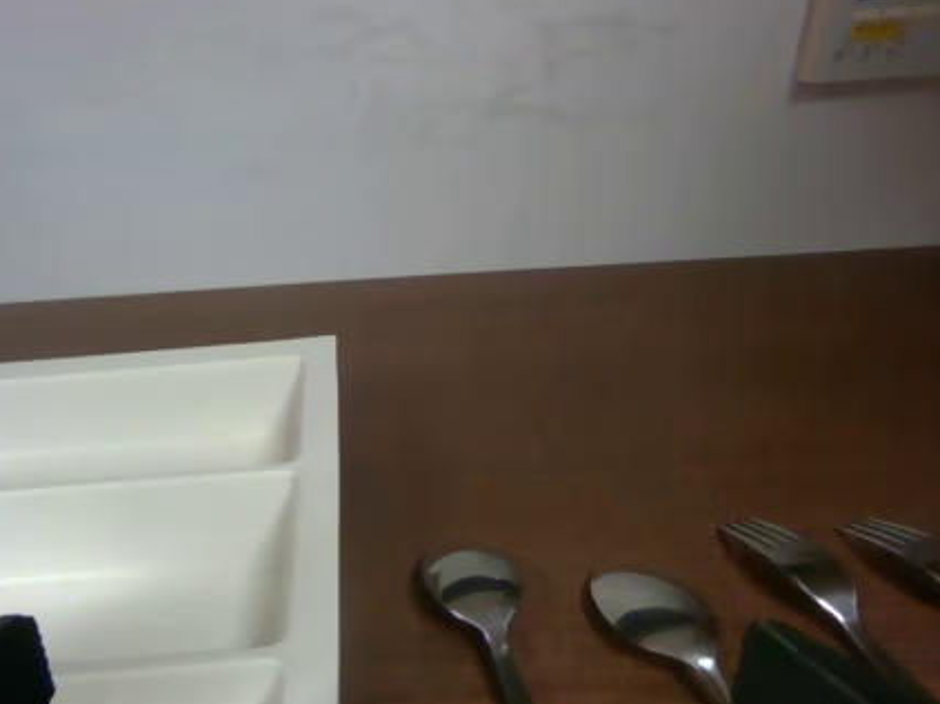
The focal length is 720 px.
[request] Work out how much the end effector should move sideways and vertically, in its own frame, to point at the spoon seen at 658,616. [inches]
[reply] You'd move 4.5 in to the right and 5.4 in down.
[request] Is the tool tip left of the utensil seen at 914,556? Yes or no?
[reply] Yes.
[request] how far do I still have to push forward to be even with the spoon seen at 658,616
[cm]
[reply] Roughly 16.0 cm.
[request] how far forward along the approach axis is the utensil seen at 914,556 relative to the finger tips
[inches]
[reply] About 7.2 in.
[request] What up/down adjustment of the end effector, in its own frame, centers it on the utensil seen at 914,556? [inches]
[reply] Shift 4.9 in down.
